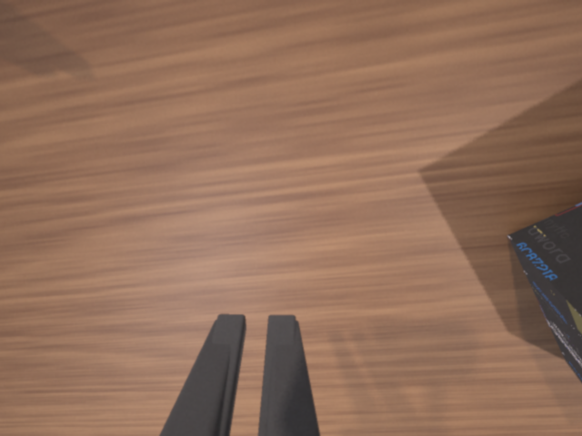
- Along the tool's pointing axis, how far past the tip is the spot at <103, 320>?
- 9.7 centimetres or so.
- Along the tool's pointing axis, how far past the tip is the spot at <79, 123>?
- 9.4 centimetres or so.
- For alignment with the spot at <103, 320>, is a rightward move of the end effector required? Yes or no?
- no
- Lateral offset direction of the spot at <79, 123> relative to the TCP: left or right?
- Pretty sure it's left.
